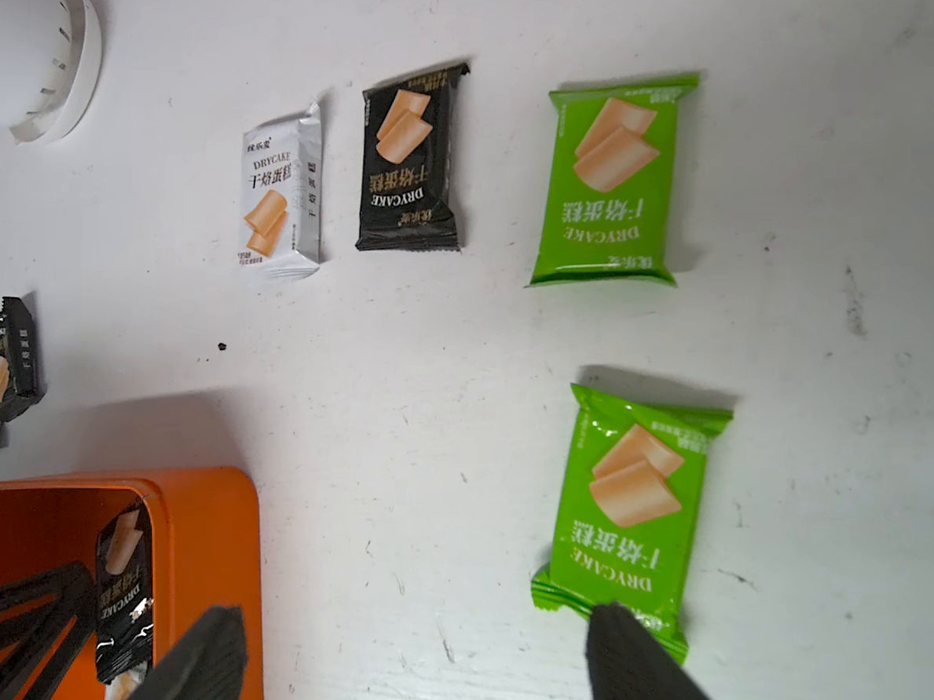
Give the straight-line distance between the green cookie packet at (629, 508) and the tool tip.
0.115 m
Along the approach direction, how far must the gripper still advance to reach the black cookie packet at (125, 589)?
0.121 m
How far do I shift left or right to line up with the black cookie packet at (125, 589)?
0.145 m left
